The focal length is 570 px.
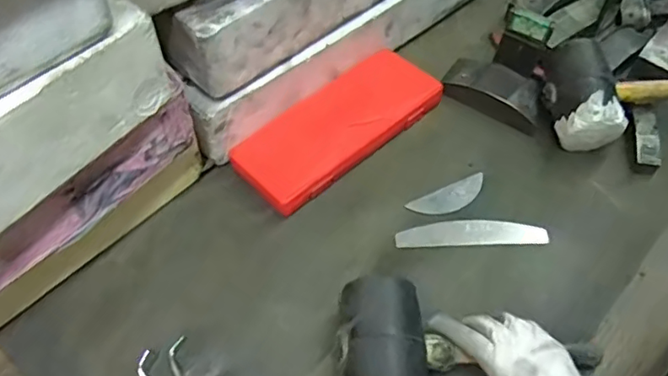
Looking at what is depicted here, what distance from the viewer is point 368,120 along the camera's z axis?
2.187ft

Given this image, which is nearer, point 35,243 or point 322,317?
point 35,243

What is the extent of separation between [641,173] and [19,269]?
637 millimetres

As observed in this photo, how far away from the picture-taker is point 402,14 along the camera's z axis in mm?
727

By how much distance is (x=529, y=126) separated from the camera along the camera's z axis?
0.675 meters

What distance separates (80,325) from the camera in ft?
1.776

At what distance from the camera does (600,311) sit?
56.5 centimetres

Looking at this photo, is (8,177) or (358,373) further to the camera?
(358,373)

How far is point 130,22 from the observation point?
39.4 centimetres

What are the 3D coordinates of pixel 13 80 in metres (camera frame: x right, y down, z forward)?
(-0.189, -0.064, 0.338)

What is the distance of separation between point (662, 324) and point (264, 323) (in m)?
0.384

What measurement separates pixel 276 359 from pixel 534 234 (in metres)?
0.297

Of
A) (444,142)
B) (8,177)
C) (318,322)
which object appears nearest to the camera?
(8,177)

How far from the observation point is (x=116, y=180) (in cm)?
48.3

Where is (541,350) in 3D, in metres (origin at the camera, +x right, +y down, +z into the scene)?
(0.172, 0.134, 0.472)

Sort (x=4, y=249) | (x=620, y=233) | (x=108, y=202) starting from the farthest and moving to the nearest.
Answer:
1. (x=620, y=233)
2. (x=108, y=202)
3. (x=4, y=249)

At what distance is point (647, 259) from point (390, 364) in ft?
1.072

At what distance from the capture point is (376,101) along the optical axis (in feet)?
2.225

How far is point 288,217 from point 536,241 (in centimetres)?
26.2

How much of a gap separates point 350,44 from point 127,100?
0.325 meters

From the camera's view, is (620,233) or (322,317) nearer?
(322,317)

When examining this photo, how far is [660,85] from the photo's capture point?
2.189 feet

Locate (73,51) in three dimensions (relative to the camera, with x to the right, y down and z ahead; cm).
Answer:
(-16.6, -8.7, 36.4)
